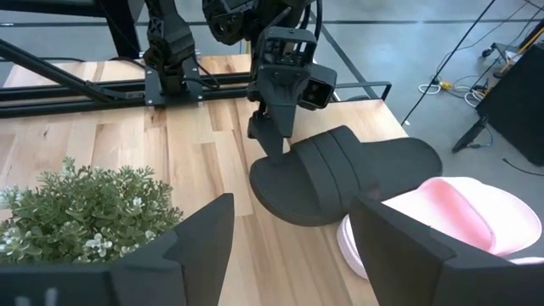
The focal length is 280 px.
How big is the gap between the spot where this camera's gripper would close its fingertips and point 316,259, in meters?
0.376

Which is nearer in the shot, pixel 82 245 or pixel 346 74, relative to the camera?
pixel 82 245

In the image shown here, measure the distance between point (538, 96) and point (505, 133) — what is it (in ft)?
1.065

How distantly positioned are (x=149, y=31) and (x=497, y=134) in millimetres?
2495

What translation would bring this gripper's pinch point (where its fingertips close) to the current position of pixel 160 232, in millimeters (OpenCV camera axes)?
(-117, 57, 158)

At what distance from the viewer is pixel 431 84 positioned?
2.342m

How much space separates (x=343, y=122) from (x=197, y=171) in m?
0.353

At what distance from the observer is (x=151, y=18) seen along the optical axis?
505 mm

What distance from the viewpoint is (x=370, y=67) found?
2.460 metres

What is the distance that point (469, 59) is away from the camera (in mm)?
2754

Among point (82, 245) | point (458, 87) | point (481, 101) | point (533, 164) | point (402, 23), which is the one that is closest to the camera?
point (82, 245)

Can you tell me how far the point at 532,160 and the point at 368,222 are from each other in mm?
2612

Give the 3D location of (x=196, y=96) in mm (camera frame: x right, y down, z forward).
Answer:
(-164, -133, 623)

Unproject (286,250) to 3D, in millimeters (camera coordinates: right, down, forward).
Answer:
(28, 157, 451)

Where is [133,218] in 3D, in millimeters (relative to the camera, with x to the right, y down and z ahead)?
(-126, 59, 256)

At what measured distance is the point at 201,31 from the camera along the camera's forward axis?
8.098 ft

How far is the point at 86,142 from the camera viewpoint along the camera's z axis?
0.537m

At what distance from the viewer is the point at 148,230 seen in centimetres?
25.7

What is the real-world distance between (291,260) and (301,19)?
14.81 inches

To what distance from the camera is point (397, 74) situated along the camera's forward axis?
8.003 feet

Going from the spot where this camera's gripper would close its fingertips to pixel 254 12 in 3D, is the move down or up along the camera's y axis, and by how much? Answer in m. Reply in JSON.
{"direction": "up", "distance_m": 0.211}

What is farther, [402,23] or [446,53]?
[402,23]

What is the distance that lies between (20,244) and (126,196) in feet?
0.270

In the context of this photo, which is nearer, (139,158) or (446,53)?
(139,158)

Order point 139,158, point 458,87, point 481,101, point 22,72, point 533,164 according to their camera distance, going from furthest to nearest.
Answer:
point 458,87 → point 481,101 → point 533,164 → point 22,72 → point 139,158

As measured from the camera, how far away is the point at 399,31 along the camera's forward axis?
9.862 ft

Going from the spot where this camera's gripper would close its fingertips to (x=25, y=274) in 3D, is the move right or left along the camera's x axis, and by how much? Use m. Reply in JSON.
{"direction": "left", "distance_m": 0.041}
